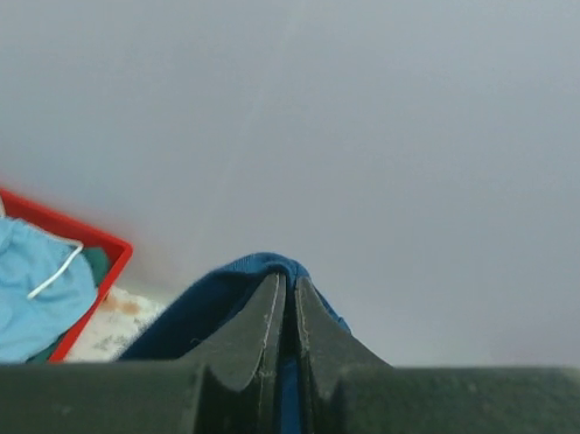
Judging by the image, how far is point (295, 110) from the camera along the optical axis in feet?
2.037

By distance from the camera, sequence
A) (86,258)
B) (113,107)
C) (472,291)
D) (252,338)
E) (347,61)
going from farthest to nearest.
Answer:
(472,291)
(86,258)
(113,107)
(347,61)
(252,338)

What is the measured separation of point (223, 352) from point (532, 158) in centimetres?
65.5

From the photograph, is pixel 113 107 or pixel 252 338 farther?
pixel 113 107

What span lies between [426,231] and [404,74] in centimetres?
24.2

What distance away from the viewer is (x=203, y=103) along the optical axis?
2.053 ft

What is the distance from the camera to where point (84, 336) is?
66.7 centimetres

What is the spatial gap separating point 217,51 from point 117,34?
129 millimetres

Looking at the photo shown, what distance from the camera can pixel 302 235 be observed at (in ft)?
2.368

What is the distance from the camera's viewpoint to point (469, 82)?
0.584m

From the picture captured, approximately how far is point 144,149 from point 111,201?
11.1 cm

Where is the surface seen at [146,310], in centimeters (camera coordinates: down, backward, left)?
(15.6, -75.2, 23.7)

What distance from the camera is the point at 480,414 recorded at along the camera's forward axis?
0.031m

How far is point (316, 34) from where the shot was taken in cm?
57.0

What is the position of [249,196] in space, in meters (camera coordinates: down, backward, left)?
(-0.030, -0.695, 0.062)

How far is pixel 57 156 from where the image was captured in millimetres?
687

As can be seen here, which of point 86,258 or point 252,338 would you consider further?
point 86,258

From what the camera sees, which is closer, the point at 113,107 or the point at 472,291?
the point at 113,107

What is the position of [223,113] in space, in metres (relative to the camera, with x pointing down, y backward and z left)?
(-0.141, -0.632, 0.091)

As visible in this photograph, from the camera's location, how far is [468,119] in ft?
1.998

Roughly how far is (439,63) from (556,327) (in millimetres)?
508

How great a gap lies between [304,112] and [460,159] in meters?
0.227

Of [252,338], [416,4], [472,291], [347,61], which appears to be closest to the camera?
[252,338]
